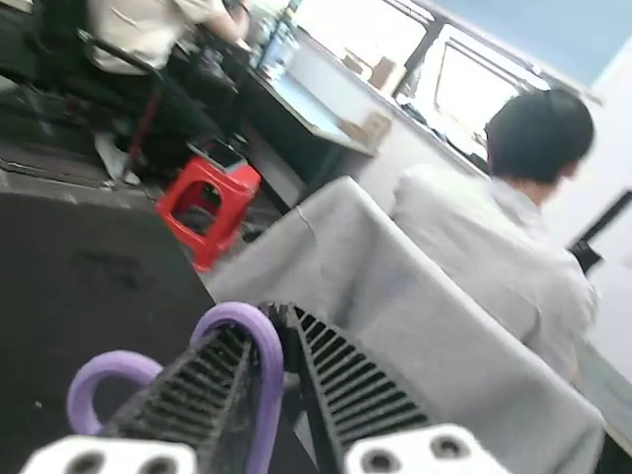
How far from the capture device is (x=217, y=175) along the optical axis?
169.8cm

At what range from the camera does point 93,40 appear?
5.150 ft

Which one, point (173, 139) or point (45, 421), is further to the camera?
point (173, 139)

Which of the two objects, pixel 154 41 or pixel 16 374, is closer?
pixel 16 374

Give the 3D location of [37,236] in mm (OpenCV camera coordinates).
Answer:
(-335, 4, 552)

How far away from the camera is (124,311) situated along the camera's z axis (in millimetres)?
538

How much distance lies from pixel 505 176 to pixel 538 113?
125 millimetres

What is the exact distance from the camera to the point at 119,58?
1.600m

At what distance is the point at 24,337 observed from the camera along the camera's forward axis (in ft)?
1.455

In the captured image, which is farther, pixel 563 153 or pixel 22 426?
pixel 563 153

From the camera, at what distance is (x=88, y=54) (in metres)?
1.599

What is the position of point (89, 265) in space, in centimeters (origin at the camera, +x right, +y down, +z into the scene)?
(-27.7, 4.0, 56.4)

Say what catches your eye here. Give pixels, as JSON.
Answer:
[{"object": "grey-draped chair", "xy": [415, 316]}, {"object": "red stool", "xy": [202, 202]}]

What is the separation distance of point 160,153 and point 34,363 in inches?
64.28

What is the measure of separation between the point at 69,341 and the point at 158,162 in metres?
1.616

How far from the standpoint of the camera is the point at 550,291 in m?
0.680

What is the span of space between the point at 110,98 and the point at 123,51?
0.220 meters

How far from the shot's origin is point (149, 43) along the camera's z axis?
1.641 m
